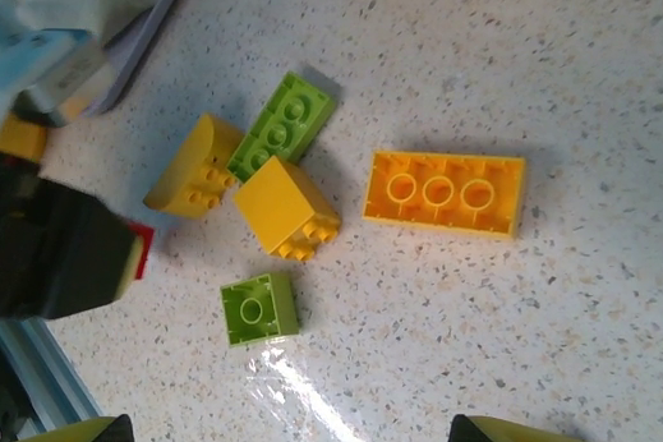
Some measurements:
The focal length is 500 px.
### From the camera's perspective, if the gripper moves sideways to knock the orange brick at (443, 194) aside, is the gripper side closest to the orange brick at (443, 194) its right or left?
right

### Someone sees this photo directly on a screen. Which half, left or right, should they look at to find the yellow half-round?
left

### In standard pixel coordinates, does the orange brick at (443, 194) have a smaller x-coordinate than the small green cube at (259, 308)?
no

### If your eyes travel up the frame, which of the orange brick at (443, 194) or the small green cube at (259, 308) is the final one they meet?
the orange brick

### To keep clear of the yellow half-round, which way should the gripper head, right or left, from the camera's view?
right

